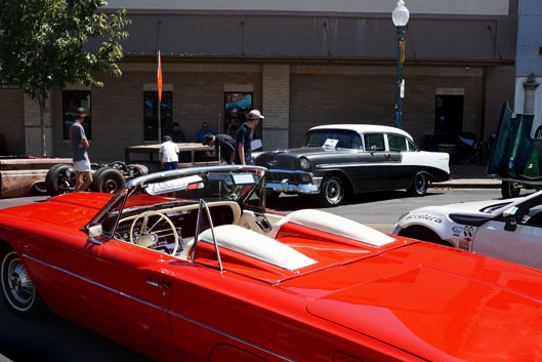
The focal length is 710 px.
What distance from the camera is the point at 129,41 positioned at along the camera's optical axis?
76.2 ft

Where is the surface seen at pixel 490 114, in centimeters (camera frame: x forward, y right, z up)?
(2481, 756, 229)

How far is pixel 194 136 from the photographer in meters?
24.8

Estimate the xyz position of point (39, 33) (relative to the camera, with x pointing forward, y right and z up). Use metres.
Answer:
(18.71, -6.07, 3.86)

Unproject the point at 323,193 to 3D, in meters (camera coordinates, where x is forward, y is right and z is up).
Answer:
(14.27, 1.04, -0.25)

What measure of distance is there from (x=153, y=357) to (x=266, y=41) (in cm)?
1956

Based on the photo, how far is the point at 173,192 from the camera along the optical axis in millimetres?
5243

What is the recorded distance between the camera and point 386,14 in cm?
2378

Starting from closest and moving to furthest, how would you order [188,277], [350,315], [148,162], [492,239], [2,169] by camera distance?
[350,315] < [188,277] < [492,239] < [2,169] < [148,162]

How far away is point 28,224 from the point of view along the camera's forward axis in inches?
232

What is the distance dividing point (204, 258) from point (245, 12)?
65.8ft

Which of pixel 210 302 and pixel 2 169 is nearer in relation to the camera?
pixel 210 302

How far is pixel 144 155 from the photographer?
24.7 metres

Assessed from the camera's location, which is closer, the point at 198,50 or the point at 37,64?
the point at 37,64

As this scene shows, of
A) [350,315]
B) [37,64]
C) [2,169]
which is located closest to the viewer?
[350,315]

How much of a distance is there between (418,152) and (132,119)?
1196cm

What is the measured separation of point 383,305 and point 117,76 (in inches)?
846

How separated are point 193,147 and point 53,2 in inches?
225

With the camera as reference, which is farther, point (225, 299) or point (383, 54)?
point (383, 54)

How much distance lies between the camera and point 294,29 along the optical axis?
23.6m

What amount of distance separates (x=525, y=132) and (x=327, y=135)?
4.00 meters

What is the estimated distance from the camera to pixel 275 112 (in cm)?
2452

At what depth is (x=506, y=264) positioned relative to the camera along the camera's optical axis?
16.0 feet
